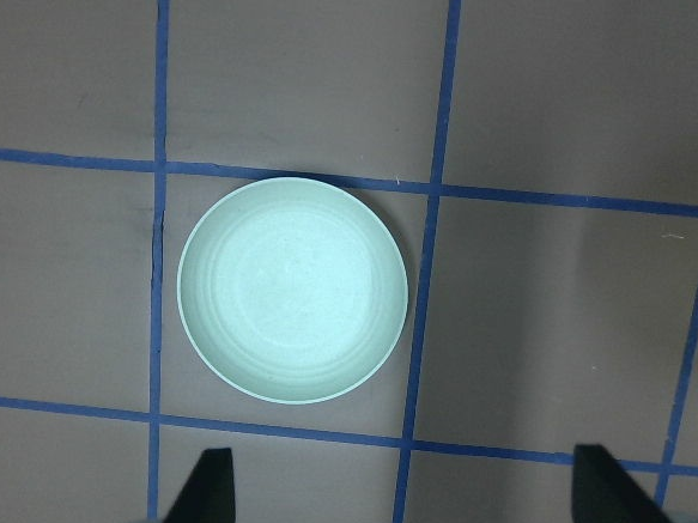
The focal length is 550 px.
Question: How do point x=607, y=504 and point x=526, y=222 compare, which is closer to the camera?
Answer: point x=607, y=504

Question: What's the range from the camera to point x=398, y=229? A rough figure will do. Don't use digits.
Answer: nineteen inches

Question: How much distance lies between point x=266, y=218 and point x=149, y=414, point to point? A rough figure will do. Don't use digits.
Answer: nine inches

Question: Is the gap between the camera and point x=149, y=414 smaller than 14 inches?
Answer: no

Question: What is the distance between the camera and point x=266, y=218? A rough figure will do. Don't use digits.
Answer: nineteen inches

Question: Please report the distance between the lens and point x=302, y=371. A rough figure will do. Don't use digits.
Answer: twenty inches

Question: Next, the distance between point x=607, y=504 and point x=526, y=222. A rough figure will do. Don't use digits.
Answer: fifteen inches

Question: Estimate the real-world distance between point x=398, y=229 and point x=302, y=371. A rough figure will do. Don't use digits.
Answer: six inches

